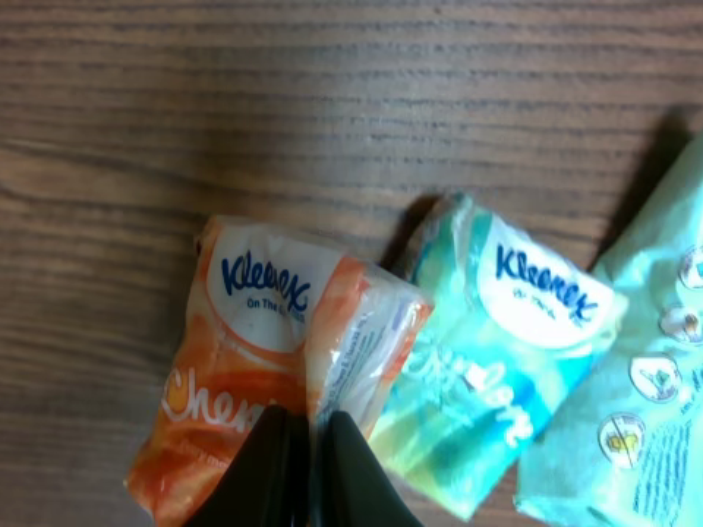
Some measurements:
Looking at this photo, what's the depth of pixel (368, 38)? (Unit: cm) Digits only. 13.0
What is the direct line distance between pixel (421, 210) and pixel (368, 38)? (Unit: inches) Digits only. 2.0
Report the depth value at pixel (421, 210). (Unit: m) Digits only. 0.142
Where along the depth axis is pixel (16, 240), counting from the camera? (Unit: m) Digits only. 0.128
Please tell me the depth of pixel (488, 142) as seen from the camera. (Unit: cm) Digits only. 14.0
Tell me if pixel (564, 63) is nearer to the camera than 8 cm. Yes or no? no
